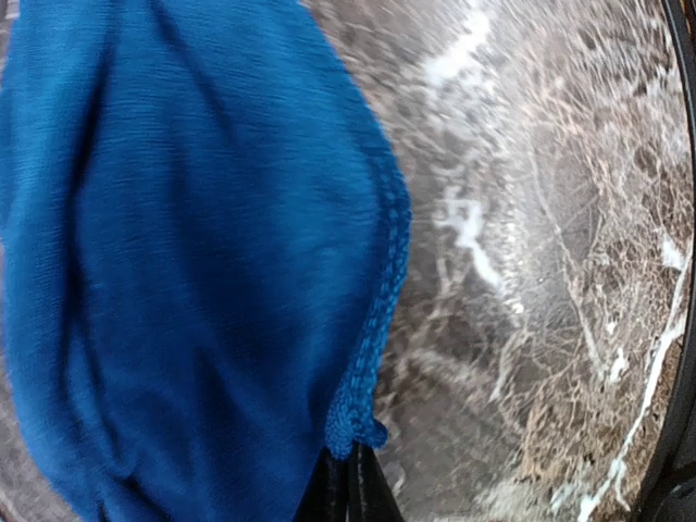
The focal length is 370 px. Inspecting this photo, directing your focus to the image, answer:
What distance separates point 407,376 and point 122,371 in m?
0.090

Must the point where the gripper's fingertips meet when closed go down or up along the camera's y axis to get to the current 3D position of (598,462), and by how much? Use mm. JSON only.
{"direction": "down", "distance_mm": 24}

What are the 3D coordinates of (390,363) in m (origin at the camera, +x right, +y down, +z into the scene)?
(0.015, 0.029, 0.103)

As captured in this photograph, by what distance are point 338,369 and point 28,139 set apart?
116mm

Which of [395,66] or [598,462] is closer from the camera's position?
[395,66]

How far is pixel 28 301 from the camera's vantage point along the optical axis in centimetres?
9.2

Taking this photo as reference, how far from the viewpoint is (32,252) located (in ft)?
0.292

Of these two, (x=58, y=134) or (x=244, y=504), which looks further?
(x=244, y=504)

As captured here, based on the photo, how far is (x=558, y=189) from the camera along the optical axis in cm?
8.8

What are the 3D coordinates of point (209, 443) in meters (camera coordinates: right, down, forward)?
(-0.042, 0.059, 0.107)

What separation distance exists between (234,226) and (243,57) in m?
0.044

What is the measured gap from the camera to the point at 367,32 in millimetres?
84

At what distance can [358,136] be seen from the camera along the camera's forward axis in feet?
0.285

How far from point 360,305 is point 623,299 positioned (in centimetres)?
8.3

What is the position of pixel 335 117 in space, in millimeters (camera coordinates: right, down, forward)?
(-1, -35, 86)

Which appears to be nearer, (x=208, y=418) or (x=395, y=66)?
(x=395, y=66)

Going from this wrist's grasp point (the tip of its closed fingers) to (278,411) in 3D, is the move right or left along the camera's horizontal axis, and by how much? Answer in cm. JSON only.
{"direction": "left", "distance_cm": 2.0}

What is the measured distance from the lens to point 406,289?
9.8 centimetres

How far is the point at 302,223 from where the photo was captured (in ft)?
0.298

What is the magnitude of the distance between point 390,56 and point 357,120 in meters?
0.020

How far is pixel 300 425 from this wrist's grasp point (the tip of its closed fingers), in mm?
17

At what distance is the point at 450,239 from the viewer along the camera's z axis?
0.094m

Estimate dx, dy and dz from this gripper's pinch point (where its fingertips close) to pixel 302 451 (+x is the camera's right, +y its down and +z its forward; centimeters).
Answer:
(-1.3, 0.2, 0.9)

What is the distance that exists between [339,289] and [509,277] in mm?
46

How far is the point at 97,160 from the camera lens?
0.089 meters
